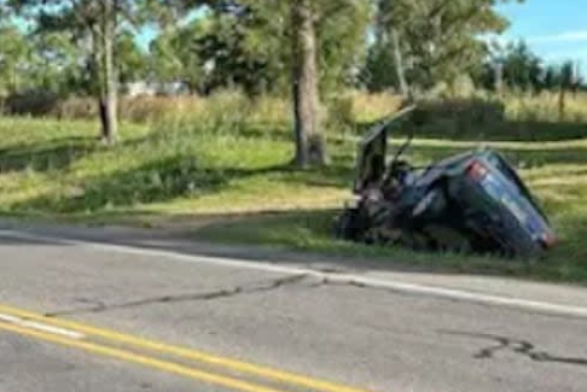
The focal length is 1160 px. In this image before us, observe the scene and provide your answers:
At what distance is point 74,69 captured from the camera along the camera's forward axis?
4437cm

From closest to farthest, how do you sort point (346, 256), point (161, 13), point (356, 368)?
point (356, 368)
point (346, 256)
point (161, 13)

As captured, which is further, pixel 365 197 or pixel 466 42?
pixel 466 42

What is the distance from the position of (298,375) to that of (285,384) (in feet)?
0.72

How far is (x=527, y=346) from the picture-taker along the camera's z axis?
26.4ft

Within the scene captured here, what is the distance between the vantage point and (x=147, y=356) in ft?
26.1

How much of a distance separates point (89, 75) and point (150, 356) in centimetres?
2762

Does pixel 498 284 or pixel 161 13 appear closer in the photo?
pixel 498 284

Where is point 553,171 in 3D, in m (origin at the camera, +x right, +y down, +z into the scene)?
(4.36, -0.41, 19.50)

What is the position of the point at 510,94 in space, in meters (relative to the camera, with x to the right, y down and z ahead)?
(7.94, -3.71, 42.49)

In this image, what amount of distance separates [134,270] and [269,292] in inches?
86.6

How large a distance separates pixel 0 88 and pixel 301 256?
1548 inches

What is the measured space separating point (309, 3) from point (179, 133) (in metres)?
8.61

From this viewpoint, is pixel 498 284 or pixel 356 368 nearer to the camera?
pixel 356 368

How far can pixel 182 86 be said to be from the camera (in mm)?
62091

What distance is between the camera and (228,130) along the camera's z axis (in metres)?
31.1

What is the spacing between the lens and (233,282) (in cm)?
1121

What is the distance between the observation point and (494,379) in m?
7.12

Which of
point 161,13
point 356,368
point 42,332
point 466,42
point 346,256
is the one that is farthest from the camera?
point 466,42

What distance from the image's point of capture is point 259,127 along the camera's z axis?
33.2 m

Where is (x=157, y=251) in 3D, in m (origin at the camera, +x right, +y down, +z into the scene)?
(-1.62, 0.66, 13.95)

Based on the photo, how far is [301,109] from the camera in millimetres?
22686

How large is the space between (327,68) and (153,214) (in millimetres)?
19761
